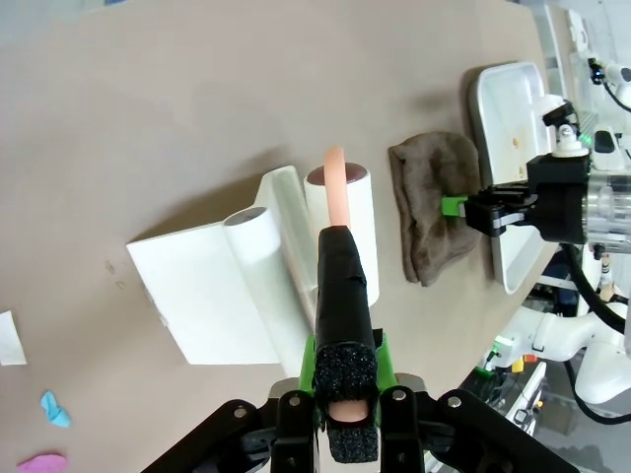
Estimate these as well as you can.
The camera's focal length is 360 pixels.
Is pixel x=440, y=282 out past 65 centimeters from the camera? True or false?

False.

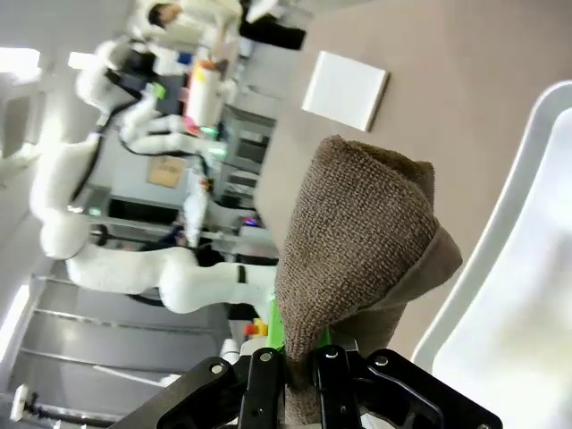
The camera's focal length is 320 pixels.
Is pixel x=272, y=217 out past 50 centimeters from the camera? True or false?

True.

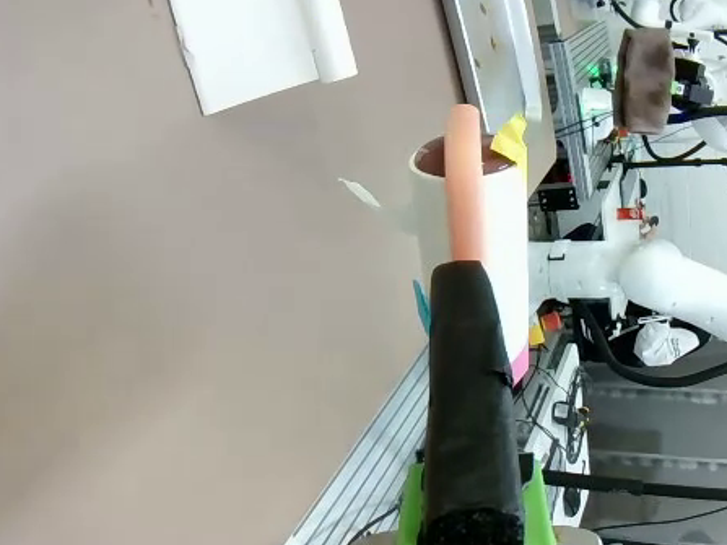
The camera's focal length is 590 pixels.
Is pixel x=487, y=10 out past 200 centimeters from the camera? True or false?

False.

